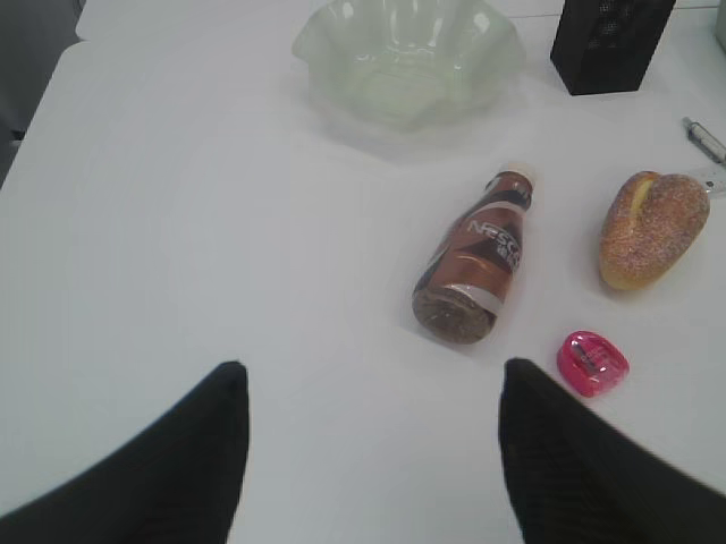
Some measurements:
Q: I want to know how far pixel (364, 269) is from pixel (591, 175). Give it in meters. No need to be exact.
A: My estimate is 0.23 m.
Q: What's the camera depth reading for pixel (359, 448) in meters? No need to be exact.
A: Estimated at 0.35 m.
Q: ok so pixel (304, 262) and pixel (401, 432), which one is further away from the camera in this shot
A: Pixel (304, 262).
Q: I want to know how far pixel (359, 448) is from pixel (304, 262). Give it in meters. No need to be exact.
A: Looks like 0.15 m.
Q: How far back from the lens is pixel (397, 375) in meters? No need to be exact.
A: About 0.38 m.
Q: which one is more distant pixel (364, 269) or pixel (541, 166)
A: Probably pixel (541, 166).
